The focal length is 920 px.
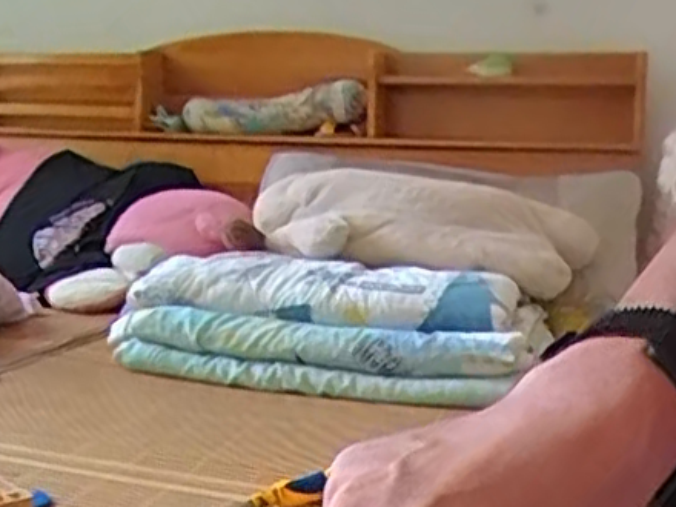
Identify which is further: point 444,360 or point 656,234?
point 656,234

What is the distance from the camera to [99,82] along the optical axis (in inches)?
71.94

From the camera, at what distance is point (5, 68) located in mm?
1945

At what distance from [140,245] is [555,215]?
0.649 m

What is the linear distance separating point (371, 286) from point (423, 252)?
145mm

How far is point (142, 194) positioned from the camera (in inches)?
64.15

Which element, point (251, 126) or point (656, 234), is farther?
point (251, 126)

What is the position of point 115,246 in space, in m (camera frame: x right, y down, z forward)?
(-0.364, -0.011, 1.517)

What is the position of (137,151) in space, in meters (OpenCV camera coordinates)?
(-0.374, -0.191, 1.723)

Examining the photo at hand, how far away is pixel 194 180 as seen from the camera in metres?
1.700

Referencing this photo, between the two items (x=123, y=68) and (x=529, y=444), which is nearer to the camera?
(x=529, y=444)

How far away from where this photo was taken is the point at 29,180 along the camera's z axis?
172.6cm

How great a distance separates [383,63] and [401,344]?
30.80 inches

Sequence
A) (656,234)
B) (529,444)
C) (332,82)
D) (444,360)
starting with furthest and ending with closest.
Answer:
(332,82)
(656,234)
(444,360)
(529,444)

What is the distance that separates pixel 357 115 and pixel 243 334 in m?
0.747

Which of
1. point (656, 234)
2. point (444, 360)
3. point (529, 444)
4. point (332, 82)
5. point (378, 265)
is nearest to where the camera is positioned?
point (529, 444)

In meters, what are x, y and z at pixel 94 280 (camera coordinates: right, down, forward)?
(-0.383, 0.042, 1.452)

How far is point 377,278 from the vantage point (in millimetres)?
1106

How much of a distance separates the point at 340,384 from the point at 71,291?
1.973ft

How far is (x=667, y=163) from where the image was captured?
5.124ft

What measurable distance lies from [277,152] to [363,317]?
25.18 inches

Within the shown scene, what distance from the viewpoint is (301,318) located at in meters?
1.068

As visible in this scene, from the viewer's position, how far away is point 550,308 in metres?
1.263
